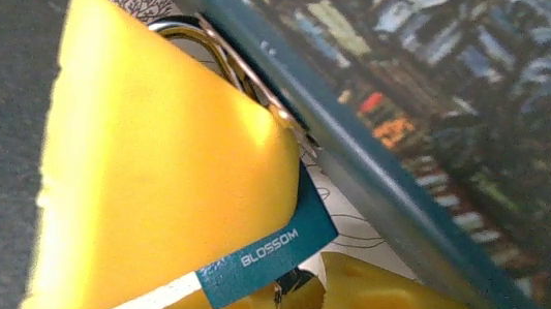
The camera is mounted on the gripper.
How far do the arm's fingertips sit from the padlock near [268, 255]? Around 0.033 m, I'd say.
